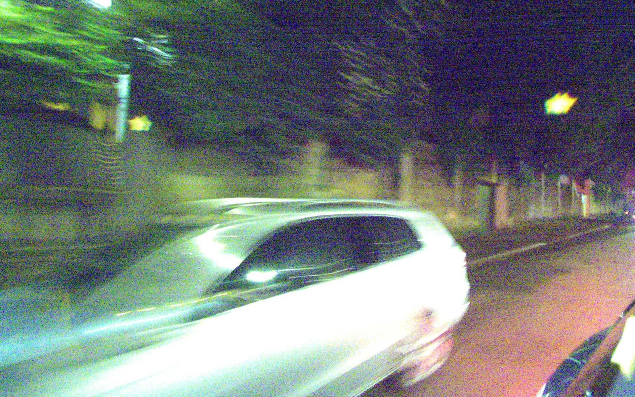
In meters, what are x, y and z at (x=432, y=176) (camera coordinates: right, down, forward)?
(3.95, -0.59, 10.84)

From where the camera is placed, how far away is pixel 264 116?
5788mm

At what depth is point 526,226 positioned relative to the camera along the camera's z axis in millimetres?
16183

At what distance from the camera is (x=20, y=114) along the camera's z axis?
6559 mm

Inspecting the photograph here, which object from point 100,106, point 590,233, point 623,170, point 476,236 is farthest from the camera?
point 623,170

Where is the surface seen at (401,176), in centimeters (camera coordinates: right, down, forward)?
(255, -50, 948)

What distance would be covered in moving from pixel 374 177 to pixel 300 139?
259 cm

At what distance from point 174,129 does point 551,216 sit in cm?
2172

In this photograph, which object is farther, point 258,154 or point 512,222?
point 512,222

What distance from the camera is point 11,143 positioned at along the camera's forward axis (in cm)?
653

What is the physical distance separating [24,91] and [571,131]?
19968mm

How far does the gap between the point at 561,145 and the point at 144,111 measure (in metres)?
19.0

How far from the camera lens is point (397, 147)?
8396mm

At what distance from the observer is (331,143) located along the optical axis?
316 inches

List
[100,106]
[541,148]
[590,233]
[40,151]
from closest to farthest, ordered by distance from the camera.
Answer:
1. [100,106]
2. [40,151]
3. [590,233]
4. [541,148]

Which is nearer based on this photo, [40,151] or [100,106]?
[100,106]

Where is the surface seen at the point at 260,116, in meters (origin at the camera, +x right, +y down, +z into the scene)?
(-0.95, -1.34, 5.85)

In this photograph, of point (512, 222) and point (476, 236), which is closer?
point (476, 236)

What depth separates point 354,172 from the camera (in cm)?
833

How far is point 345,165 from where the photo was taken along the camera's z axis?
8159 mm

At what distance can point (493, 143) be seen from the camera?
16.0 meters

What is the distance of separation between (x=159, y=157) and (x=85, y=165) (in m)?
3.58

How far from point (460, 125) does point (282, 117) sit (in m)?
7.60
